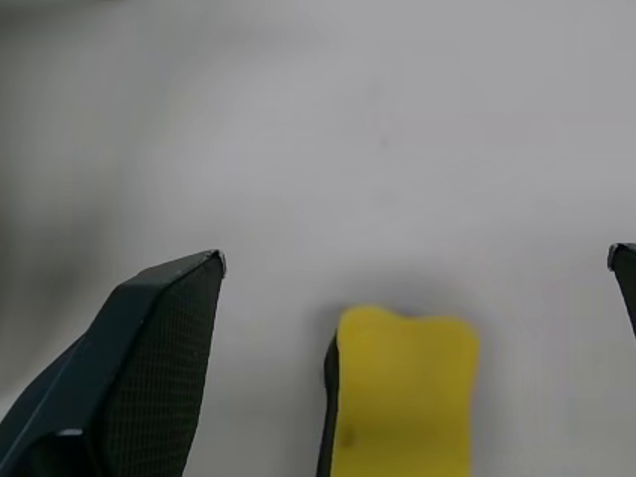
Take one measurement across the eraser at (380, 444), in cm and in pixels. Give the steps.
Actual span ≈ 3.4 cm
Opposite edges: (324, 437), (470, 457)
Span in pixels = sqrt((470 - 324)^2 + (457 - 437)^2) = 147 px
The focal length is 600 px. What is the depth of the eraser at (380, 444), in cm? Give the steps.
Distance from the camera = focal length * actual span / span in pixels = 600 * 3.4 / 147 = 13.9 cm
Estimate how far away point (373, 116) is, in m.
0.190
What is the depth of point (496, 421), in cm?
14.7
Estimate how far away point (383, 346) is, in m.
0.142
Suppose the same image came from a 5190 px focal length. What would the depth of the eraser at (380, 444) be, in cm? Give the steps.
Distance from the camera = focal length * actual span / span in pixels = 5190 * 3.4 / 147 = 120.0 cm
